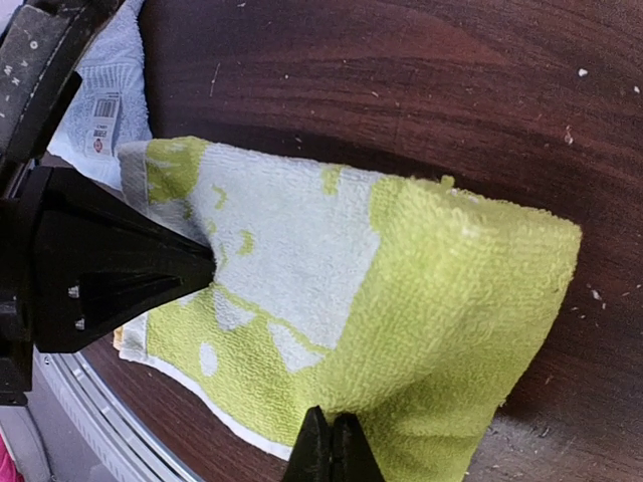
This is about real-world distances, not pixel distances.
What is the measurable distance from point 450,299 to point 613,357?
0.250 feet

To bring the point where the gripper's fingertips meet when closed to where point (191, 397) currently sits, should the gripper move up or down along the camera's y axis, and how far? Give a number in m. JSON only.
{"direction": "down", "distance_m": 0.038}

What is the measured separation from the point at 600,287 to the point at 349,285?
8.6cm

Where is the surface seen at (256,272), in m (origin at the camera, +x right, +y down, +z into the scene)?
(-0.027, 0.013, 0.131)

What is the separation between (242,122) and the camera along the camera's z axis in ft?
0.480

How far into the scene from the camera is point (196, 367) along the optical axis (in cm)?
14.2

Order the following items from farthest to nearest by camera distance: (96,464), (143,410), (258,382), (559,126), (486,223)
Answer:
(96,464) → (143,410) → (258,382) → (559,126) → (486,223)

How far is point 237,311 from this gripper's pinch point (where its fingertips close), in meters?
0.063

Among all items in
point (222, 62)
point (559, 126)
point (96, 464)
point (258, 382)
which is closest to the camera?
point (559, 126)

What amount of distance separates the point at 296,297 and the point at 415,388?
0.180 feet

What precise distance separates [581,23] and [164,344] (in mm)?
230

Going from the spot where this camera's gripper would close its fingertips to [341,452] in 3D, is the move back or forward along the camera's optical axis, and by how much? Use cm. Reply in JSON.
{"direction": "back", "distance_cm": 2.3}

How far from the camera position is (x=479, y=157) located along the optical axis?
0.339 ft

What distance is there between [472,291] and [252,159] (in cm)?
8.8

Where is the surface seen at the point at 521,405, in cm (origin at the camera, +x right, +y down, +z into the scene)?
(7.0, 5.9, 9.8)

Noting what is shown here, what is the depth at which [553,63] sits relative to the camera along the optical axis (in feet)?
0.289

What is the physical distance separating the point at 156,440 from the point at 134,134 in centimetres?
21.4

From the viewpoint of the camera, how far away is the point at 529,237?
7.0 cm

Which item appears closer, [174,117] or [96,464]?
[174,117]

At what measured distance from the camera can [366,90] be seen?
0.120 metres

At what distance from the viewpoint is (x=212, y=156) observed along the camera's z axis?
128 mm

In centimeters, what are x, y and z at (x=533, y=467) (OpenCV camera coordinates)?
(8.1, 8.9, 9.4)

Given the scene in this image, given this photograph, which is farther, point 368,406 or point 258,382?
point 258,382

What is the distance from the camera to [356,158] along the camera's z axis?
123 millimetres

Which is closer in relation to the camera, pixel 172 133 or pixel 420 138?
pixel 420 138

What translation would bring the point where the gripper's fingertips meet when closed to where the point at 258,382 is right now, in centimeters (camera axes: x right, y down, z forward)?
(-2.9, 0.3, 3.4)

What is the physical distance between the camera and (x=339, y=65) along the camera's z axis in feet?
0.407
